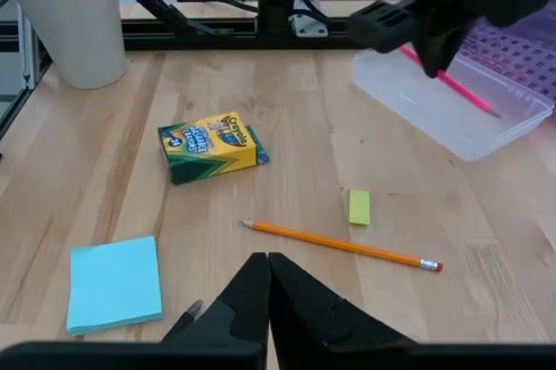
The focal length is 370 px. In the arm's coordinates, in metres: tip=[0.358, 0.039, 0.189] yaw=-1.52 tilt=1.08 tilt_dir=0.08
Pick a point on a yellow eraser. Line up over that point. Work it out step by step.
Yellow eraser: pixel (359, 200)
Going straight down, the gripper lands: below the image
Gap right in the image ≈ 0.113 m
Gap up in the image ≈ 0.195 m
Image right, in the arm's axes = (cos(yaw), sin(yaw)) = (cos(-1.52), sin(-1.52)) = (0.051, -0.999)
Image up, in the arm's axes = (-sin(yaw), cos(yaw)) = (0.999, 0.051)
Move = gap right × image right + gap up × image up = 0.113 × (0.051, -0.999) + 0.195 × (0.999, 0.051) = (0.201, -0.103) m
Target = tip + move = (0.358, 0.039) + (0.201, -0.103) = (0.559, -0.064) m
Length of the move = √(0.201² + (-0.103)²) = 0.226 m
Lined up before moving (within 0.02 m)? 0.226 ≥ 0.02, so no
